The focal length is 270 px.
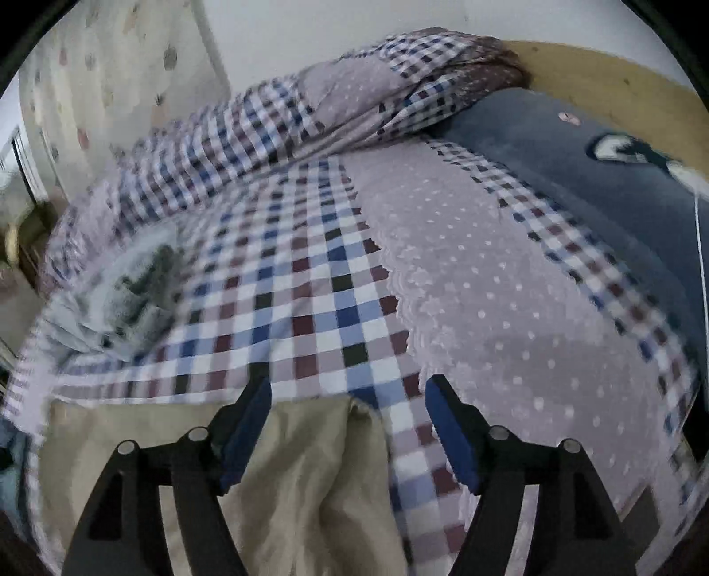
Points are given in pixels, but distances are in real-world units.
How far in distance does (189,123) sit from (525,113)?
0.948 m

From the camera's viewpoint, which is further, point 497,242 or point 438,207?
point 438,207

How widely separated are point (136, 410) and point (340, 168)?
23.24 inches

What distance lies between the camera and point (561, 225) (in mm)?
326

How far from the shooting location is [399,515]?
144 mm

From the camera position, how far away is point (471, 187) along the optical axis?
17.06 inches

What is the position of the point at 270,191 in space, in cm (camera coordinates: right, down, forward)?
(-16.9, -24.7, 52.6)

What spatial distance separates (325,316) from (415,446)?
0.164 metres

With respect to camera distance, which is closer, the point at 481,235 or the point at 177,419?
the point at 177,419

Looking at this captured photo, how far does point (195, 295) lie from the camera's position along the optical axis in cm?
34.1

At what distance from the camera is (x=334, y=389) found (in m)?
0.239

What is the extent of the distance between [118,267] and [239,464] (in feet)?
1.955

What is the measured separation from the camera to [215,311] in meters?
0.316

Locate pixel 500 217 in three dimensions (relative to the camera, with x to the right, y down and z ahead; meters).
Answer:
(0.235, -0.140, 0.363)

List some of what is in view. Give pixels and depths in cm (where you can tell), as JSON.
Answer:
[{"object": "dark blue pillow", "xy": [590, 186]}, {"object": "checked bedspread", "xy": [292, 284], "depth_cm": 32.8}]

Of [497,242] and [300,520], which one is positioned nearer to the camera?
[300,520]

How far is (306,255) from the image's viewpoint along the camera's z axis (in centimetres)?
36.0

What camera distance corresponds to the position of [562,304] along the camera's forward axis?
0.245m
